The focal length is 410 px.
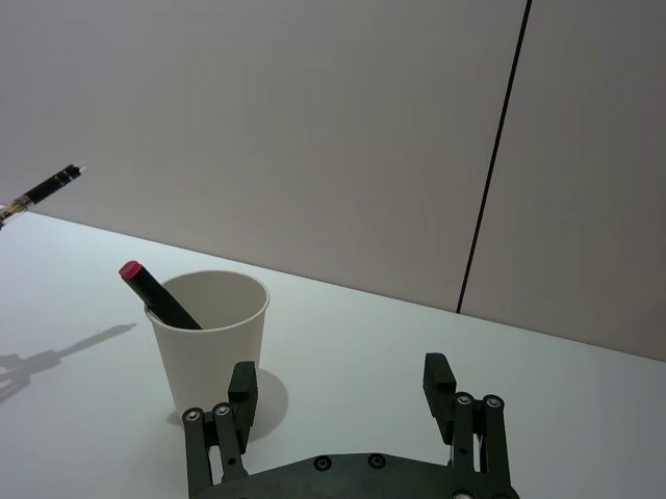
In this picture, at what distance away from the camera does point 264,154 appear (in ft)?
1.710

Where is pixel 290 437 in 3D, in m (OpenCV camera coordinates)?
(-0.032, 0.155, 0.338)

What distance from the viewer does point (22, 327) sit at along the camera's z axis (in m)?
0.439

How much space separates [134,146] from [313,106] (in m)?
0.273

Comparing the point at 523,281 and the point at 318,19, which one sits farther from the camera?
the point at 523,281

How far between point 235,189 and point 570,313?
44.3cm

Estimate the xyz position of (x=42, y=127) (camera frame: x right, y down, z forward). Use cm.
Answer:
(-42.7, -18.3, 60.3)

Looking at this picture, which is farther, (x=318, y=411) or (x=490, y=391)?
(x=490, y=391)

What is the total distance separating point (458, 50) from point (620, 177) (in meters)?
0.204

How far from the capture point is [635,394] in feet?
1.339

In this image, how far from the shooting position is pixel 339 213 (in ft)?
1.712

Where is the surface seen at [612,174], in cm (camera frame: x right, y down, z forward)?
(27.9, -7.5, 40.1)

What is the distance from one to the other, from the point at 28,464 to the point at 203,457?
10.80 inches

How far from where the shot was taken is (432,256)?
1.653ft

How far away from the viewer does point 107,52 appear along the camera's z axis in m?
0.524

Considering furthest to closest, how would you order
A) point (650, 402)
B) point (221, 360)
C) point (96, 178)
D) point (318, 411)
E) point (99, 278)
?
point (96, 178), point (99, 278), point (650, 402), point (318, 411), point (221, 360)

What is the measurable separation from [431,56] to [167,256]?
0.437 m

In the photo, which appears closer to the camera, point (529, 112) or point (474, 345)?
point (529, 112)

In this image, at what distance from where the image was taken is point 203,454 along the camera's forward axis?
125 millimetres

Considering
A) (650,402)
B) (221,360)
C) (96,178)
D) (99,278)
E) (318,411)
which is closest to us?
(221,360)

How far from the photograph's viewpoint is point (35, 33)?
0.542m

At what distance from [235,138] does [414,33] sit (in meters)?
0.247

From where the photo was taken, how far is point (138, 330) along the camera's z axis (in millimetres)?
450
